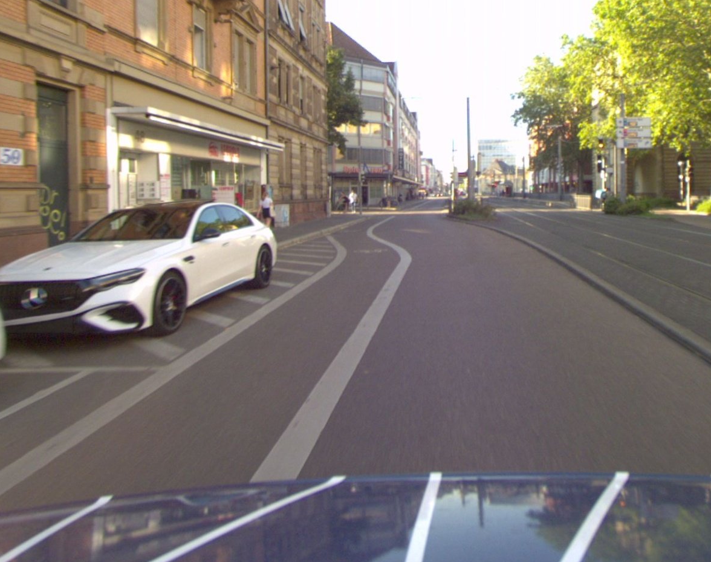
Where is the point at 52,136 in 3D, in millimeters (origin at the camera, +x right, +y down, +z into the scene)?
(-6498, -3235, 12838)

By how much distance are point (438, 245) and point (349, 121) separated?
3577cm

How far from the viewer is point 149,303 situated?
20.7ft

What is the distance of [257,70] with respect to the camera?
2213 cm

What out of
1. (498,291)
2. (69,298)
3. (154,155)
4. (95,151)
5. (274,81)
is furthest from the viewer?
(274,81)

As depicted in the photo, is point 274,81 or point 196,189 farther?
point 274,81

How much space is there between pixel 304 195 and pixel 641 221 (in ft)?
56.4

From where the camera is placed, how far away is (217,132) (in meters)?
16.6

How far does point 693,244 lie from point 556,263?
228 inches

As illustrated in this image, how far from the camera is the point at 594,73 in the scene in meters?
36.6

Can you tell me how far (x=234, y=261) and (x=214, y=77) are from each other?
12164 millimetres

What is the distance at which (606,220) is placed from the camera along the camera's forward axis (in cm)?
2410

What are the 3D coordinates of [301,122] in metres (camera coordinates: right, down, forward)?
(-2.65, -8.24, 28.38)

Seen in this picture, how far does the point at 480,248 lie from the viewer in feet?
49.2

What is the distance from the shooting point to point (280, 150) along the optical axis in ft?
73.8

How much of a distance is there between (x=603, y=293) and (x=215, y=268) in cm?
554

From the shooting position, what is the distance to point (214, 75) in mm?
18300

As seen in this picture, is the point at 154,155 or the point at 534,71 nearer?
the point at 154,155

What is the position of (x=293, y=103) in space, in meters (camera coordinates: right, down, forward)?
(-2.92, -8.79, 26.98)

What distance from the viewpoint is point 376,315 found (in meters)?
7.65

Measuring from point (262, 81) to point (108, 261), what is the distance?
17912 mm

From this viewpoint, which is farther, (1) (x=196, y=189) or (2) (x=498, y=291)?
(1) (x=196, y=189)

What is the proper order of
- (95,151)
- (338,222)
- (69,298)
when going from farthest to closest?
1. (338,222)
2. (95,151)
3. (69,298)
